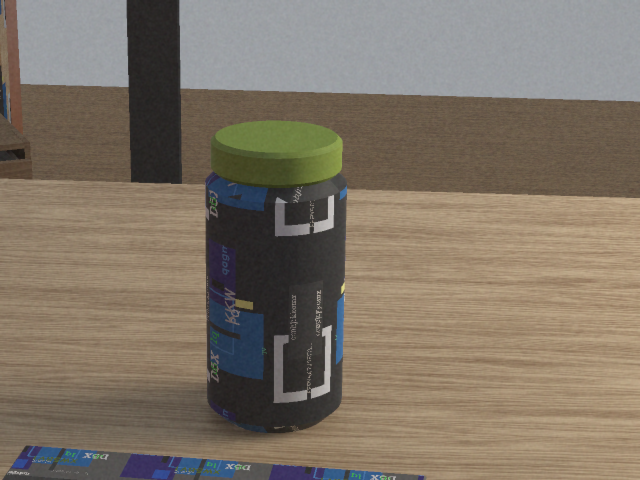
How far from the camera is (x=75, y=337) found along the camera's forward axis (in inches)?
28.48

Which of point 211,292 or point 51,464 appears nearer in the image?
point 51,464

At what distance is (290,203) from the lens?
1.928ft

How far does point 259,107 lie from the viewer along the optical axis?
4756 millimetres

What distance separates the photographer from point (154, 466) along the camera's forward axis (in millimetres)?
520

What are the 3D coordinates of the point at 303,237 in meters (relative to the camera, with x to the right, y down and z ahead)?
(-0.007, -0.001, 0.595)

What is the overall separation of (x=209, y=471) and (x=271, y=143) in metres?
0.148

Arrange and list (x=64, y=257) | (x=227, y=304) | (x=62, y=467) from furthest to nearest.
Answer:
(x=64, y=257)
(x=227, y=304)
(x=62, y=467)

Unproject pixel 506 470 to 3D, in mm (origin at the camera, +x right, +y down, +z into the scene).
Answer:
(77, 96, 599)

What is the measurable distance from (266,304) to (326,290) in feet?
0.088

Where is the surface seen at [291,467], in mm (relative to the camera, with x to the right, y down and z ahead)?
(-10, 82, 521)

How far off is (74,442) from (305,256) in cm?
12.8

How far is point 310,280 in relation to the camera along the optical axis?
1.977 feet

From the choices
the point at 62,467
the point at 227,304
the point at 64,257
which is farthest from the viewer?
the point at 64,257

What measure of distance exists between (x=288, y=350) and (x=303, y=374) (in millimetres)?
14

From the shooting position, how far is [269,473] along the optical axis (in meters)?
0.516

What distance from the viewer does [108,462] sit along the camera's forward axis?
1.713 feet

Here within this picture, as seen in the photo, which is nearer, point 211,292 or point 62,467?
point 62,467

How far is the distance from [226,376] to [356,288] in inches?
7.35

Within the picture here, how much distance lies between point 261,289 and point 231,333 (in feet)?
0.086

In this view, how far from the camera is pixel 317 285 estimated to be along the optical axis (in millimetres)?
605

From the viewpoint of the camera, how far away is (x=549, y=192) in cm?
391.7
